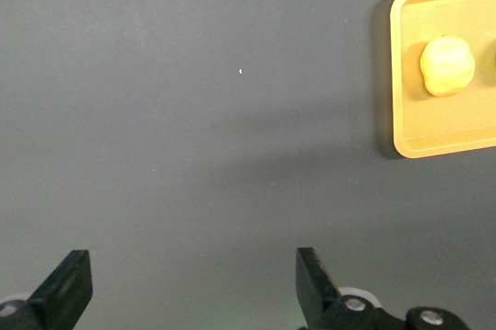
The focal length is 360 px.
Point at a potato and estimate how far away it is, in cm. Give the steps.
Position in the image: (446, 65)
Endpoints: (440, 36), (454, 93)
Size in the image = sqrt((454 - 440)^2 + (93 - 36)^2) = 59 px
Actual size ≈ 8.6 cm
Depth = focal length * actual size / size in the image = 360 * 8.6 / 59 = 52.5 cm
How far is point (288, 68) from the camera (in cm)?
55.7
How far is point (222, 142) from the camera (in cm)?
58.7
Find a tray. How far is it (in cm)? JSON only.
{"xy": [405, 98], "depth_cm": 56.7}
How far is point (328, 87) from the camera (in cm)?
56.6
